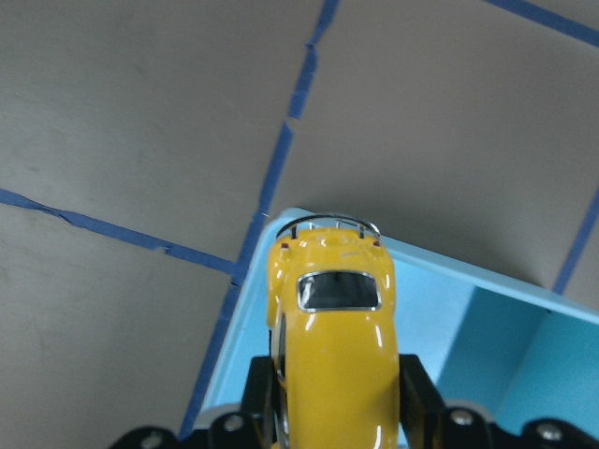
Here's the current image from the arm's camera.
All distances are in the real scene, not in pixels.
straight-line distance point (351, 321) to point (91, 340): 270 millimetres
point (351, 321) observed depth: 142 millimetres
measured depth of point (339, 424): 138 millimetres
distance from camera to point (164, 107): 301 millimetres
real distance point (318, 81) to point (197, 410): 271 millimetres
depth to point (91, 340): 334 millimetres
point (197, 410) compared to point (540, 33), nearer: point (540, 33)
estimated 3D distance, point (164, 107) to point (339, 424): 244 millimetres
